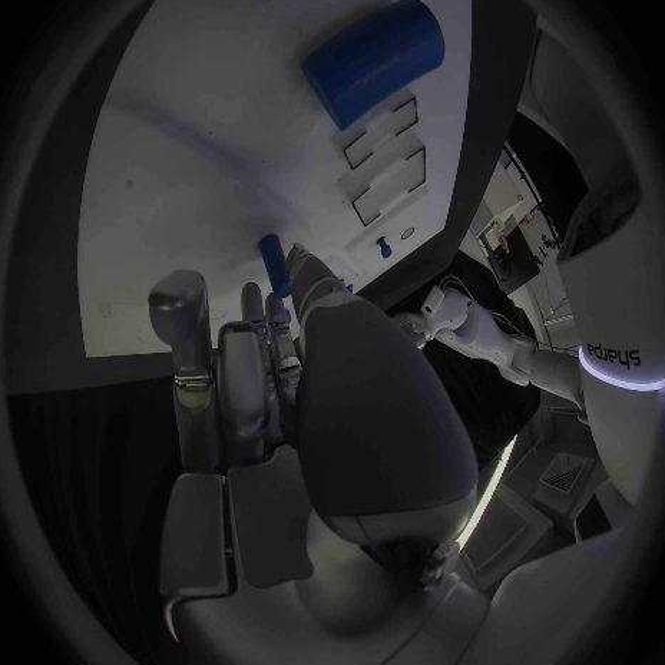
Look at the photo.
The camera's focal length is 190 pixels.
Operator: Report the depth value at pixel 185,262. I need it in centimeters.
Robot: 11.4 centimeters.
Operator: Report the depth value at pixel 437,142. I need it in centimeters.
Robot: 13.1 centimeters.
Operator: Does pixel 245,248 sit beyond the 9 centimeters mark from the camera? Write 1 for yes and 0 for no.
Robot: 1
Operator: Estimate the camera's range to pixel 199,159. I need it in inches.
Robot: 2.7 inches.
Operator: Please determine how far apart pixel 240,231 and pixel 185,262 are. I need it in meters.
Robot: 0.046 meters.
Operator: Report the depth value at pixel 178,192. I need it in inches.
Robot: 2.9 inches.
